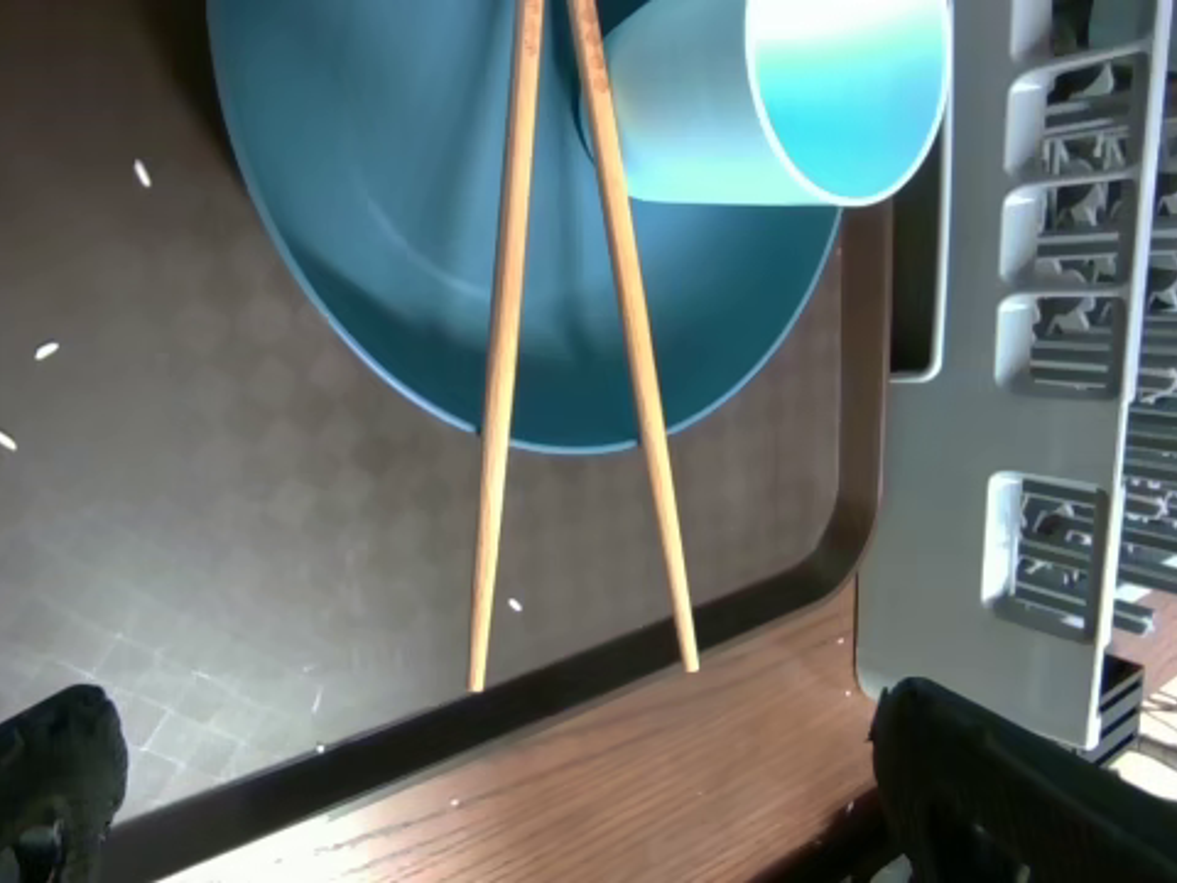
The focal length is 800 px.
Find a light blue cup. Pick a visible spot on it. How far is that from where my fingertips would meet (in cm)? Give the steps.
Where the fingertips would meet: at (483, 725), depth ≈ 9.5 cm
Light blue cup: at (783, 94), depth ≈ 24.7 cm
Forward = object depth - fingertip depth = 24.7 - 9.5 = 15.2 cm
Right of the fingertips ≈ 9.2 cm
Down from the fingertips ≈ -14.2 cm
Straight-line distance = √(forward² + right² + down²) = √(15.2² + 9.2² + (-14.2)²) = 22.7 cm
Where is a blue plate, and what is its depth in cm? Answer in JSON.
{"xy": [364, 82], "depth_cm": 22.3}
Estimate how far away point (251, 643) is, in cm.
23.4
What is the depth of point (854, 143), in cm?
22.5
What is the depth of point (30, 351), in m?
0.194
